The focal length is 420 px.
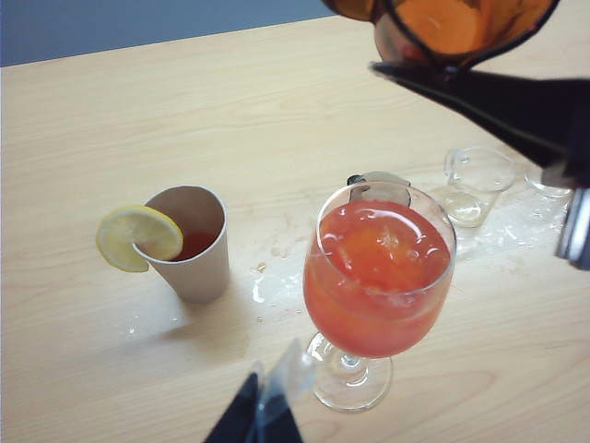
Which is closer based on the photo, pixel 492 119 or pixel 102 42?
pixel 492 119

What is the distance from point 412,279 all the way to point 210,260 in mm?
178

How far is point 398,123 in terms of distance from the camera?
532 mm

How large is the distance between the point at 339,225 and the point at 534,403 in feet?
0.83

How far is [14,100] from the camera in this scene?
56.0cm

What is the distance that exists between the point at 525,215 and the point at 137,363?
1.334ft

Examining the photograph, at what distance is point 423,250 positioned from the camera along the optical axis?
0.684ft

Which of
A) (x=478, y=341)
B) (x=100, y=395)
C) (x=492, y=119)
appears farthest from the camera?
(x=478, y=341)

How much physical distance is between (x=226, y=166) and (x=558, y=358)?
381mm

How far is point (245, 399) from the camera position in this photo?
0.09 metres

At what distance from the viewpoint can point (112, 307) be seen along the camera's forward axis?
1.272ft

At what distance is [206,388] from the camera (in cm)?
34.6

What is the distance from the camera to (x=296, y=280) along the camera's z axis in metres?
0.40

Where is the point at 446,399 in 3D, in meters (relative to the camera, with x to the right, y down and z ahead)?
(0.116, 0.143, 0.340)

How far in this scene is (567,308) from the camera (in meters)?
0.39

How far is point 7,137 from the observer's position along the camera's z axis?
519 mm

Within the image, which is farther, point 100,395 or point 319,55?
point 319,55

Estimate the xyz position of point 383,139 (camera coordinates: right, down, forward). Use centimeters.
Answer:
(9.9, -10.2, 51.4)

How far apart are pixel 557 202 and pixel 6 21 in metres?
0.73

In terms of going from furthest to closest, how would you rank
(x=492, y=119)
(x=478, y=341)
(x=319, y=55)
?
(x=319, y=55) > (x=478, y=341) > (x=492, y=119)

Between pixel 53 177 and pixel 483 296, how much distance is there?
47.7cm

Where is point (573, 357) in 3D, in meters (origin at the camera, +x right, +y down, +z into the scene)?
(0.231, 0.115, 0.358)

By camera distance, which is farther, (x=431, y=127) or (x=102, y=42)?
(x=102, y=42)
